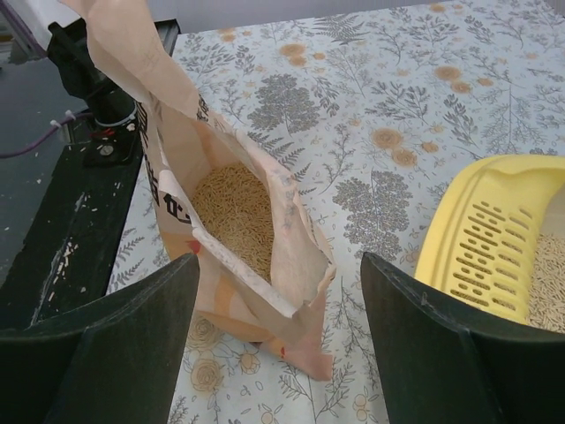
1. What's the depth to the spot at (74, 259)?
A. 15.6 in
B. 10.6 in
A. 15.6 in
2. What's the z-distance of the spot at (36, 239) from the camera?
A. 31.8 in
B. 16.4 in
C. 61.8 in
B. 16.4 in
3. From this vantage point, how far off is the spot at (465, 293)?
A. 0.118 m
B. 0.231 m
B. 0.231 m
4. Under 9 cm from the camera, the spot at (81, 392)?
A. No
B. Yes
B. Yes
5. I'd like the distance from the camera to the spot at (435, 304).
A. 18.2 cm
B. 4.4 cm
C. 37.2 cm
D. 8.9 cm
D. 8.9 cm
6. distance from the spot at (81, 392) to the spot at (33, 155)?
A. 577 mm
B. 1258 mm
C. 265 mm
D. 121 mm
A. 577 mm
